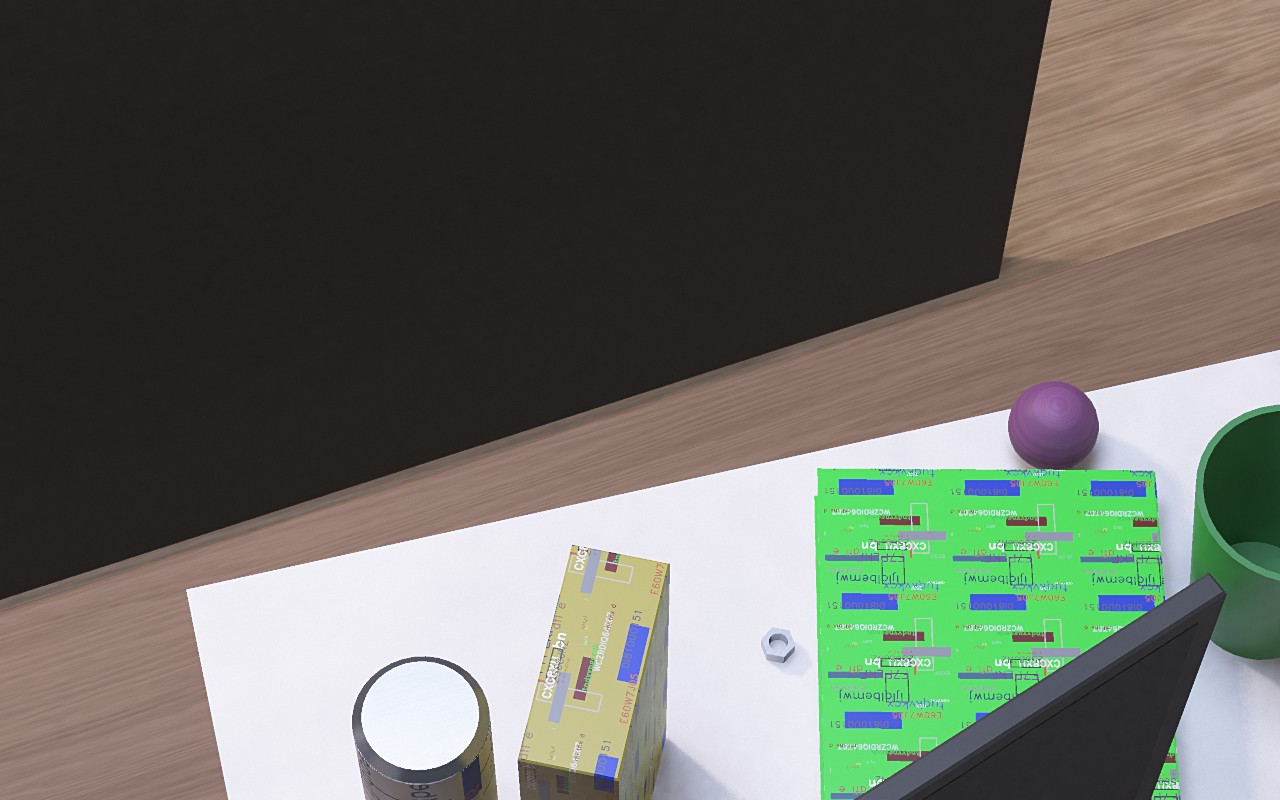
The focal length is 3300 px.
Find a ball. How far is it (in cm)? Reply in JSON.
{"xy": [1053, 426], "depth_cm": 143.3}
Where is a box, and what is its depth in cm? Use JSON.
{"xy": [601, 683], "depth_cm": 123.1}
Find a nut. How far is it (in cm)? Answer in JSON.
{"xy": [778, 636], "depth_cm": 142.2}
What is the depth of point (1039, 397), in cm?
144.0
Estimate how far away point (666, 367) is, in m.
2.24
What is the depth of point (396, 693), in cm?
126.7
